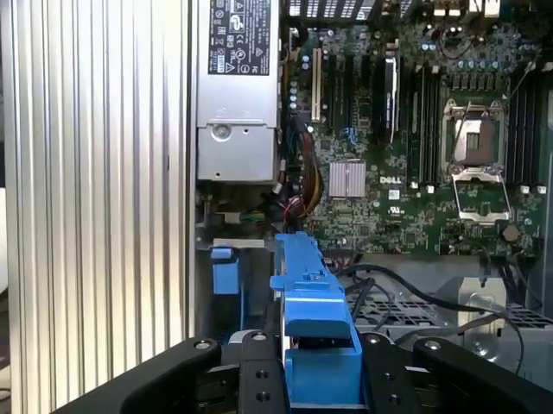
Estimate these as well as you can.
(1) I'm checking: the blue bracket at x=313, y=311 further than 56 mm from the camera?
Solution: Yes
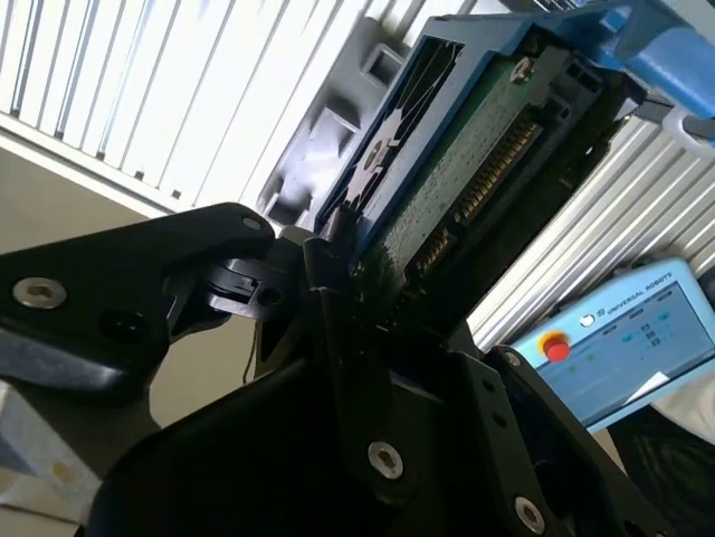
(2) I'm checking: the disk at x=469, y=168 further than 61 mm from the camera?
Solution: Yes
